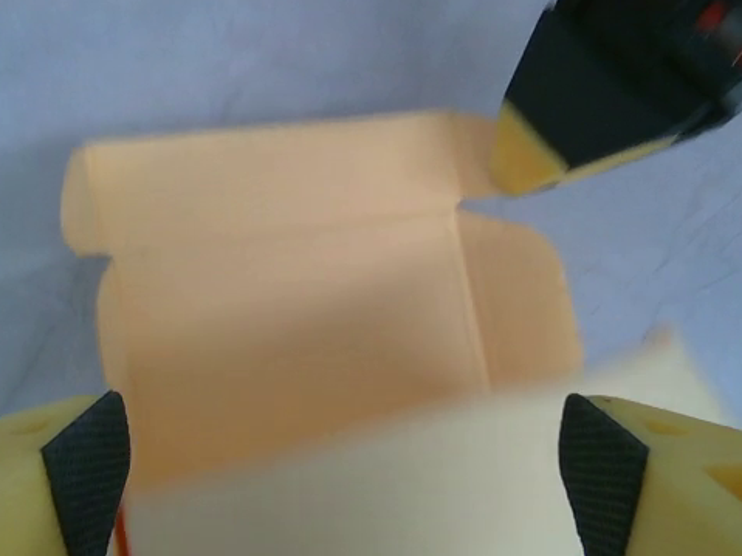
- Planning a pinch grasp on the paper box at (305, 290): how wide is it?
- 0.12 m or so.
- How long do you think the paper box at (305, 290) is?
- 0.17 m, roughly.
